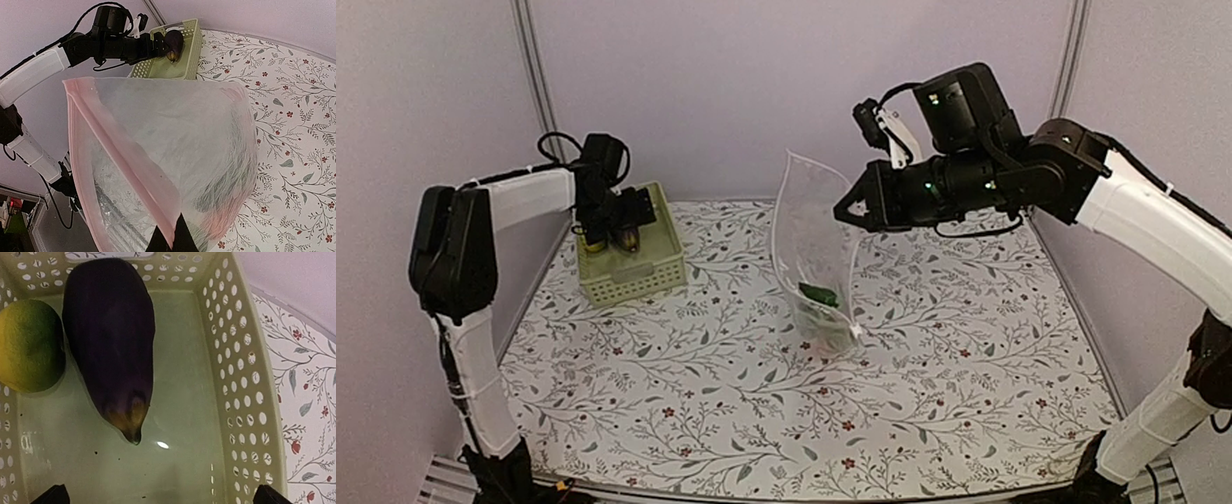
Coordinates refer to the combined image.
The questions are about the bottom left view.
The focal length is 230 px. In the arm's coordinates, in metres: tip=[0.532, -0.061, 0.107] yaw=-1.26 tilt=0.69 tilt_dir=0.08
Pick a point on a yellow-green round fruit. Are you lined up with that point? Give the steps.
Yellow-green round fruit: pixel (25, 345)
Going straight down, the gripper lands at: (140, 469)
Offset right in the picture ~ -0.086 m
Offset up in the picture ~ 0.086 m
Picture right, in the arm's axes = (cos(yaw), sin(yaw)) = (cos(-1.26), sin(-1.26)) = (0.306, -0.952)
Picture up, in the arm's axes = (-sin(yaw), cos(yaw)) = (0.952, 0.306)
Move = offset right * picture right + offset up * picture up = -0.086 * (0.306, -0.952) + 0.086 * (0.952, 0.306) = (0.056, 0.108) m
Target = tip + move = (0.532, -0.061) + (0.056, 0.108) = (0.588, 0.047) m
Length of the move = sqrt(0.056**2 + 0.108**2) = 0.122 m
Lined up (within 0.02 m)? 0.122 >= 0.02, so no
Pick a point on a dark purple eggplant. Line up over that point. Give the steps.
Dark purple eggplant: pixel (112, 335)
Going straight down, the gripper lands at: (140, 469)
Offset right in the picture ~ -0.026 m
Offset up in the picture ~ 0.096 m
Picture right, in the arm's axes = (cos(yaw), sin(yaw)) = (cos(-1.26), sin(-1.26)) = (0.306, -0.952)
Picture up, in the arm's axes = (-sin(yaw), cos(yaw)) = (0.952, 0.306)
Move = offset right * picture right + offset up * picture up = -0.026 * (0.306, -0.952) + 0.096 * (0.952, 0.306) = (0.083, 0.054) m
Target = tip + move = (0.532, -0.061) + (0.083, 0.054) = (0.615, -0.007) m
Length of the move = sqrt(0.083**2 + 0.054**2) = 0.099 m
Lined up before moving (within 0.02 m)? 0.099 >= 0.02, so no
